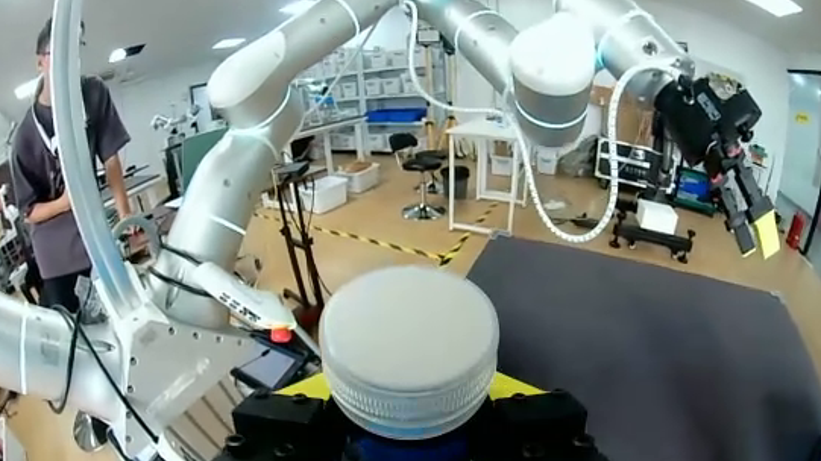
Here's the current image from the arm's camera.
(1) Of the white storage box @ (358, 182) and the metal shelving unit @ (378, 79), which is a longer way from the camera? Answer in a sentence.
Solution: Between the white storage box @ (358, 182) and the metal shelving unit @ (378, 79), the greater distance from the camera belongs to the metal shelving unit.
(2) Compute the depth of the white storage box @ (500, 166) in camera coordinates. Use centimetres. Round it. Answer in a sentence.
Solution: The white storage box @ (500, 166) has a depth from the camera of 310 cm.
